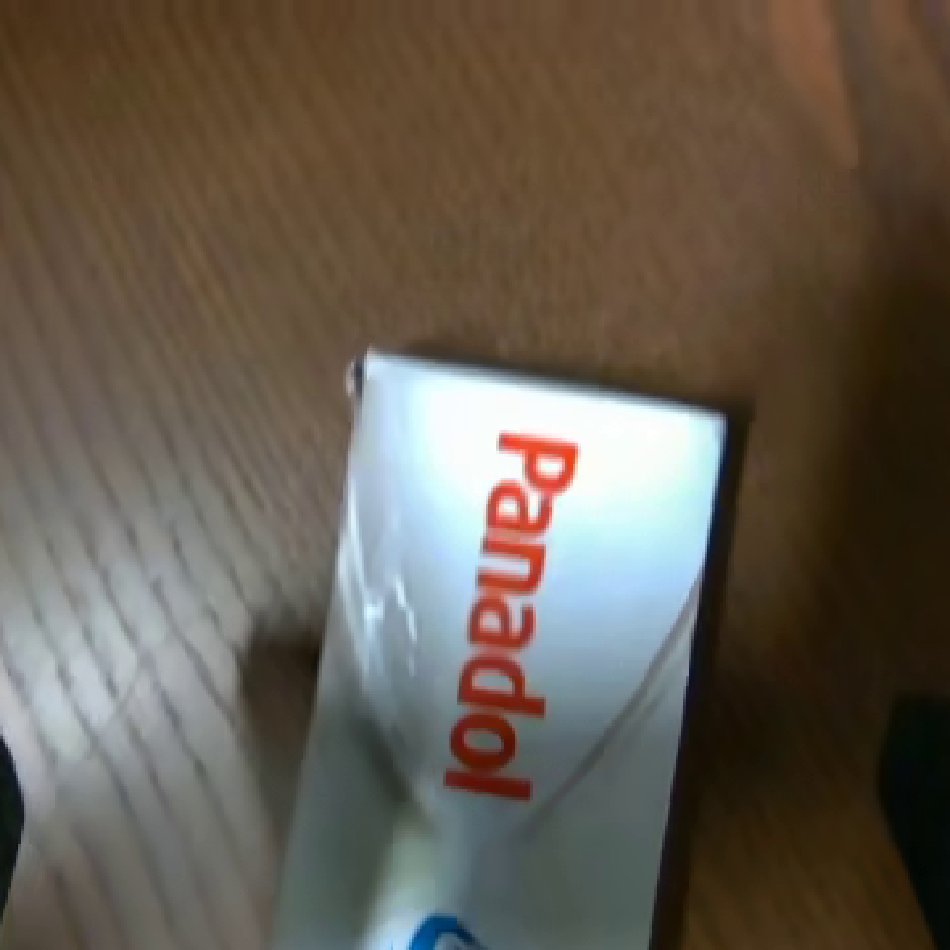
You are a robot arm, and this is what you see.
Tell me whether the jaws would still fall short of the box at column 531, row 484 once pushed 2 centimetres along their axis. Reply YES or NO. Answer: YES
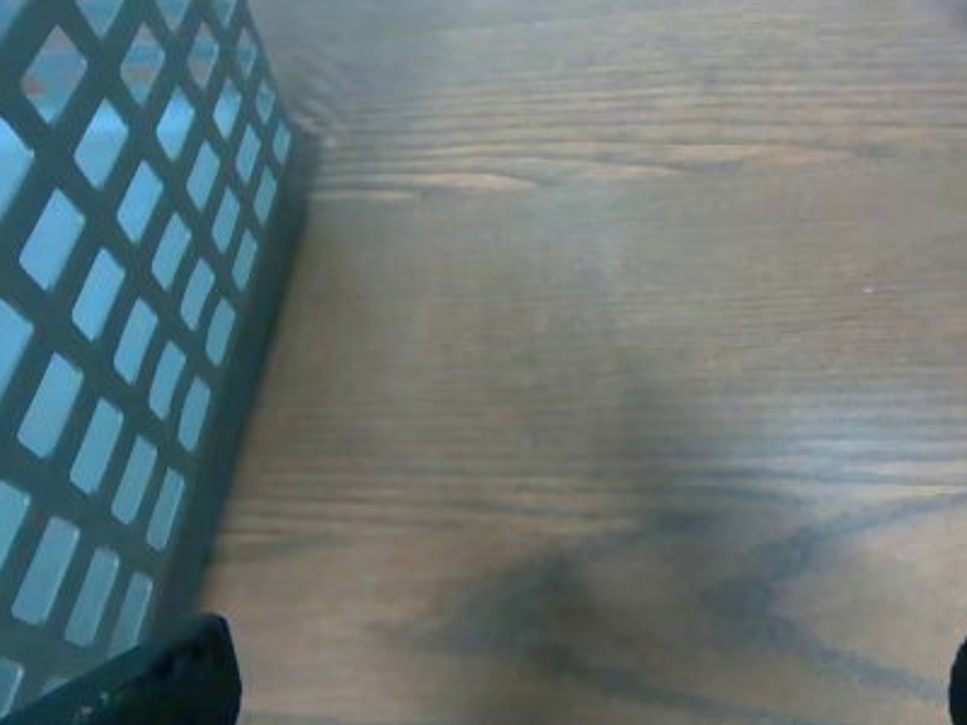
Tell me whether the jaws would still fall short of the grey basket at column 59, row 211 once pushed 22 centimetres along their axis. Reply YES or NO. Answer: NO
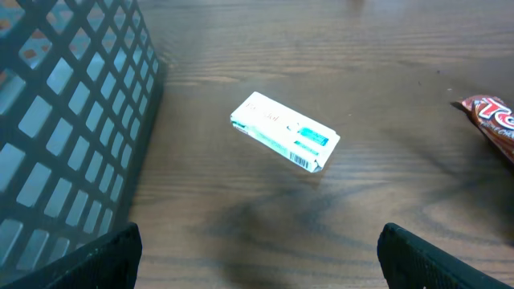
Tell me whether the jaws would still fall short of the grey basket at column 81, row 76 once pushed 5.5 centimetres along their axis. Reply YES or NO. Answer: YES
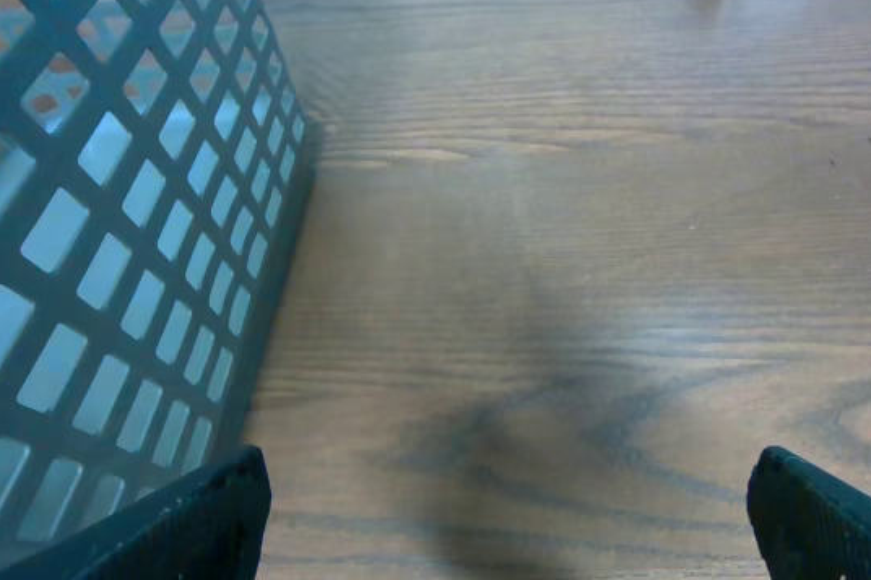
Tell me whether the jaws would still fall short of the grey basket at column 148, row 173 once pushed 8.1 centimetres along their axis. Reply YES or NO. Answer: YES
